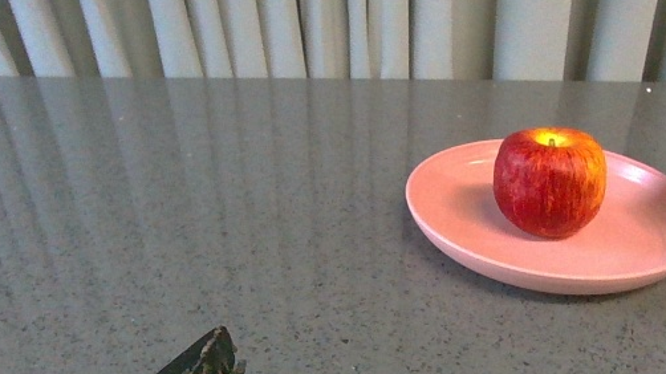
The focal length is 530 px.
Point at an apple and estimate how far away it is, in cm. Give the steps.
Location: (549, 174)
Edge pixels: (494, 183), (605, 183)
Size in the image = 605 - 494 = 111 px
Actual size: about 6.7 cm
Distance = focal length * actual size / size in the image = 530 * 6.7 / 111 = 32.0 cm
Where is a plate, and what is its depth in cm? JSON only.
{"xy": [650, 227], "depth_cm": 36.0}
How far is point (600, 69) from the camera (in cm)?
72.0
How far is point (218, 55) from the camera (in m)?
0.704
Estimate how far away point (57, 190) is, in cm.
42.1
